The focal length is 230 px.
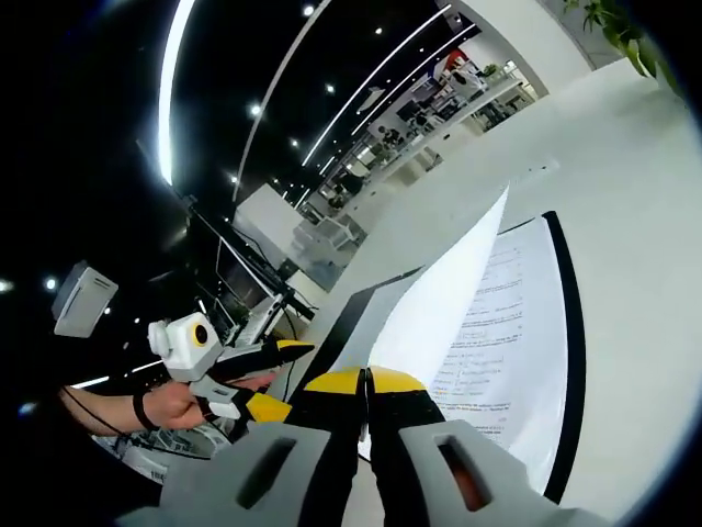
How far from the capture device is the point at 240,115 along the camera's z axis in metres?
2.502

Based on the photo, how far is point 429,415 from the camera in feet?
0.218

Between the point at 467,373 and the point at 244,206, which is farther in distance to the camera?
the point at 244,206

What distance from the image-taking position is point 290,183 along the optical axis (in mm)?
5016

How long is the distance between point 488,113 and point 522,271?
14.310ft

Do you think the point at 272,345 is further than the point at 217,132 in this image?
No

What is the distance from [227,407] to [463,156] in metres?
0.932

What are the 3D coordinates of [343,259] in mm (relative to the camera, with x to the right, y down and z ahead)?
(-251, -145, 3701)

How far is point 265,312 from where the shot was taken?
2.011 ft

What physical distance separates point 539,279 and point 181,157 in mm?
3794

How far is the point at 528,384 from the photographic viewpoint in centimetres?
12.1

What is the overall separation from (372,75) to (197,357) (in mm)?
5448

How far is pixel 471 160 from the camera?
62.4 cm

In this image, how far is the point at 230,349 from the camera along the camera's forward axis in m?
0.268

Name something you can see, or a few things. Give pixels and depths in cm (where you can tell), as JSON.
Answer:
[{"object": "white desk", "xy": [647, 220]}, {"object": "printed sheet", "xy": [509, 329], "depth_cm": 17.4}, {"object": "plant", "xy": [615, 29]}, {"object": "page", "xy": [445, 291]}, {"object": "open folder", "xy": [574, 350]}]

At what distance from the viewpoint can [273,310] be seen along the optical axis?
61.3 cm

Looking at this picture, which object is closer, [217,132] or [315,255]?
[217,132]

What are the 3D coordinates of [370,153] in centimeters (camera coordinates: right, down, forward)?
(24.2, -263.9, 483.7)
